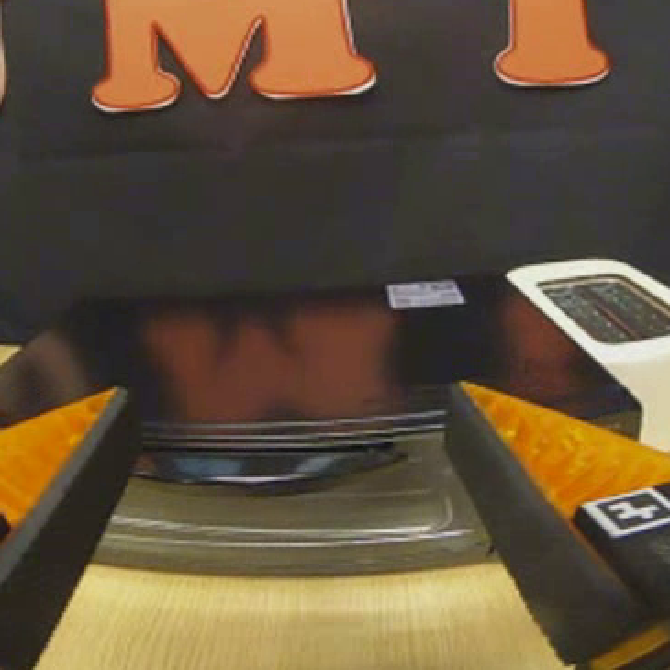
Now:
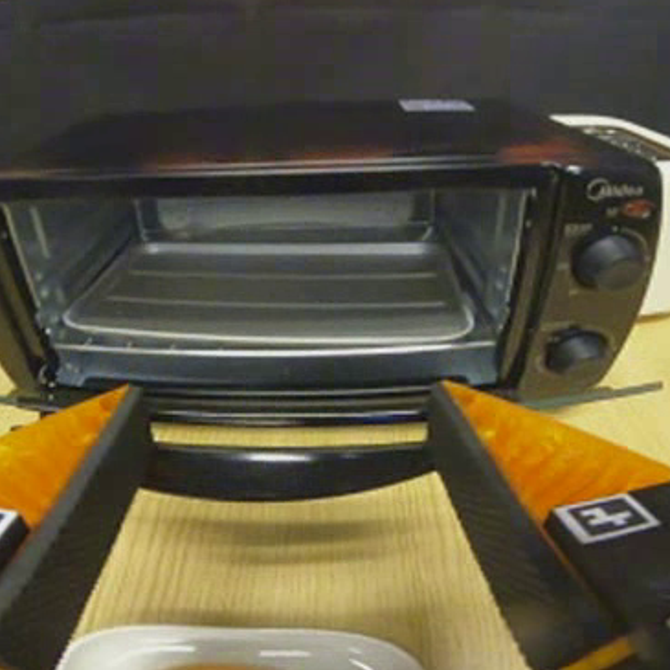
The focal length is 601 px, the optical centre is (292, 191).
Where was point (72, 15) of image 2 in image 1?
[58, 151]
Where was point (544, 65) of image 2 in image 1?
[544, 191]
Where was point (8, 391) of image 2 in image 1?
hidden
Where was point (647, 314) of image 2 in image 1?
hidden
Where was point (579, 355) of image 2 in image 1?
hidden
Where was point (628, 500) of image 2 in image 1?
on the gripper
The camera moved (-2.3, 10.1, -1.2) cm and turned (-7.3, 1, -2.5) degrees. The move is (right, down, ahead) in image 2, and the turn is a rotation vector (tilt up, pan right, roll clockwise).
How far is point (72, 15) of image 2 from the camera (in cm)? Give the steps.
Match in image 1: (58, 151)
Lens distortion: too large to triangulate
Estimated depth ≈ 76.0 cm
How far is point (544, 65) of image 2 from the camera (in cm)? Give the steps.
Match in image 1: (544, 191)
Lens distortion: too large to triangulate
Estimated depth ≈ 75.2 cm
